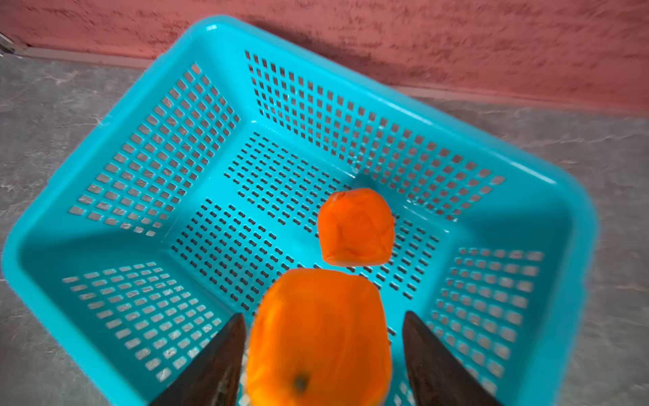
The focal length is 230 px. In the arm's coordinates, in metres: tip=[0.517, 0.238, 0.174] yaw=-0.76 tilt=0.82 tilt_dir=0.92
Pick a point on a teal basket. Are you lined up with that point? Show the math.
Teal basket: pixel (154, 241)
Spot straight below the gripper: (337, 305)
Error right in the picture ≈ -0.211 m
Error up in the picture ≈ 0.059 m
Picture right, in the arm's axes = (cos(yaw), sin(yaw)) = (cos(-0.76), sin(-0.76)) = (0.725, -0.689)
Picture up, in the arm's axes = (-sin(yaw), cos(yaw)) = (0.689, 0.725)
Move = error right · picture right + error up · picture up = -0.211 · (0.725, -0.689) + 0.059 · (0.689, 0.725) = (-0.112, 0.188) m
Goal = tip + move = (0.517, 0.238) + (-0.112, 0.188) = (0.405, 0.426) m
Distance to move = √((-0.112)² + 0.188²) = 0.219 m
Lined up (within 0.02 m)? 0.219 ≥ 0.02, so no
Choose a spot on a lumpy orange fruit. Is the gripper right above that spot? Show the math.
Lumpy orange fruit: pixel (355, 216)
Spot straight below the gripper: (337, 305)
Error right in the picture ≈ 0.019 m
Error up in the picture ≈ 0.069 m
Picture right, in the arm's axes = (cos(yaw), sin(yaw)) = (cos(-0.76), sin(-0.76)) = (0.725, -0.689)
Picture up, in the arm's axes = (-sin(yaw), cos(yaw)) = (0.689, 0.725)
Move = error right · picture right + error up · picture up = 0.019 · (0.725, -0.689) + 0.069 · (0.689, 0.725) = (0.061, 0.037) m
Goal = tip + move = (0.517, 0.238) + (0.061, 0.037) = (0.578, 0.275) m
Distance to move = √(0.061² + 0.037²) = 0.071 m
Lined up (within 0.02 m)? 0.071 ≥ 0.02, so no
